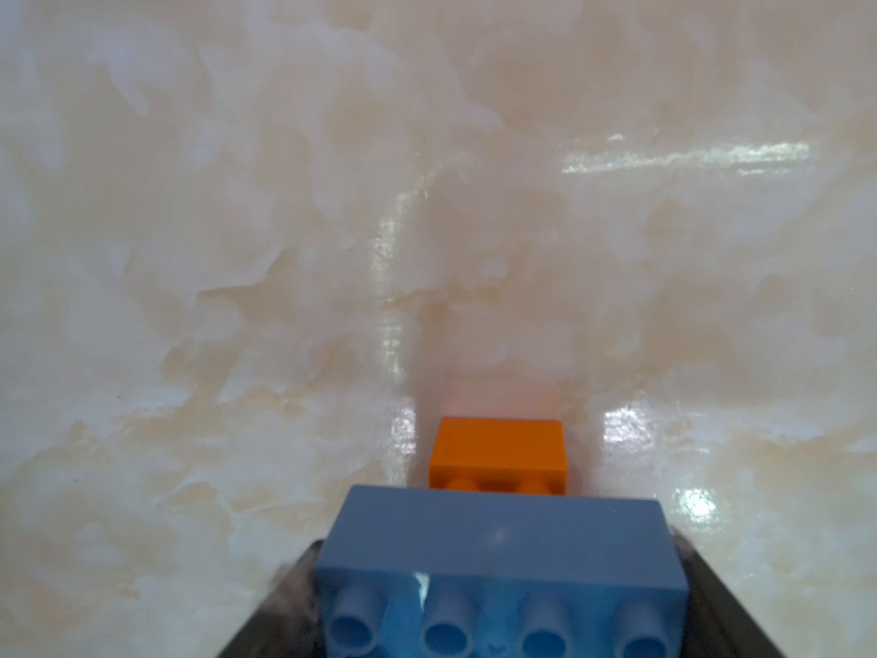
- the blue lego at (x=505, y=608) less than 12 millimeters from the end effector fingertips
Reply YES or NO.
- NO
